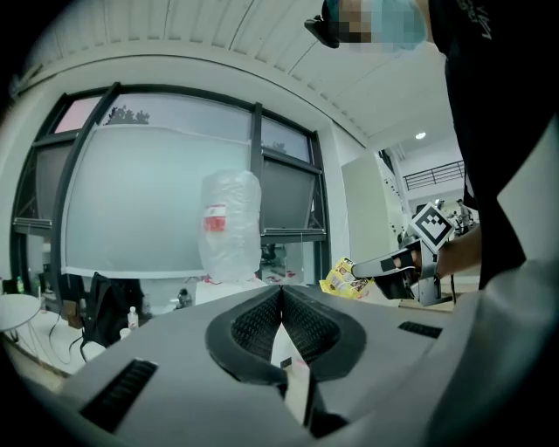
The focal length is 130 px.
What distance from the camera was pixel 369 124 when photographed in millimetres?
2110

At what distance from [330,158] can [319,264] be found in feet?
5.102

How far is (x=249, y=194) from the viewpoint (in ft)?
1.835

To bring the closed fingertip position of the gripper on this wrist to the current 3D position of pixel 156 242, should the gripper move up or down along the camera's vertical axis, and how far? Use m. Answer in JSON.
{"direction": "down", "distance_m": 0.101}

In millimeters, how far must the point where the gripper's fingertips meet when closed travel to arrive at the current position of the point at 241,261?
421

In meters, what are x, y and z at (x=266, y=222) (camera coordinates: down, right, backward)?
(-0.006, -0.132, -1.402)

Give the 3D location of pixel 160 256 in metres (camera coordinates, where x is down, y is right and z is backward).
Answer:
(0.265, -0.936, -0.813)

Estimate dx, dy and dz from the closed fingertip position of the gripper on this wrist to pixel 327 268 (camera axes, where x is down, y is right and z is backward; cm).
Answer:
(56.7, 64.1, -156.3)

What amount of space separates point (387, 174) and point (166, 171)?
7.947 ft

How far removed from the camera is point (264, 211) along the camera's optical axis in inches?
54.71

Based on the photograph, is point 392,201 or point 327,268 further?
point 327,268

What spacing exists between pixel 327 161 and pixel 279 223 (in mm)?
1200

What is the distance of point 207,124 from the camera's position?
1.138 metres

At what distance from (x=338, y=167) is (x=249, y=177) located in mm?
1542

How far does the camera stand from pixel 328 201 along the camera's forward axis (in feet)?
5.780

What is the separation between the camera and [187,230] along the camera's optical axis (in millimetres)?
964

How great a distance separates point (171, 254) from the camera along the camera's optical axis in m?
0.866

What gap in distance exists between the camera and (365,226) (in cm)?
132.2

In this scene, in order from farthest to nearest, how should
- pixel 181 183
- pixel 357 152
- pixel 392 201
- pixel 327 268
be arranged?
pixel 357 152, pixel 327 268, pixel 392 201, pixel 181 183

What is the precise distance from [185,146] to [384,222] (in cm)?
212.2

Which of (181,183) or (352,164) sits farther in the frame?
(352,164)

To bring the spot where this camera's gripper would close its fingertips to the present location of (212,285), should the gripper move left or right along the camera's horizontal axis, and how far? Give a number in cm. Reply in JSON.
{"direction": "left", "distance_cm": 30.3}

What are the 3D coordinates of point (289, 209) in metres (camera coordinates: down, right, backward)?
(-0.169, 0.128, -1.606)

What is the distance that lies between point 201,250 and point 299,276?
1.796 metres

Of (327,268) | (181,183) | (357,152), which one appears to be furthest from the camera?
(357,152)

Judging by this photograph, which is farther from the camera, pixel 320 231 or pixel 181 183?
pixel 320 231

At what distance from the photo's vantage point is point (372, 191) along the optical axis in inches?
49.93
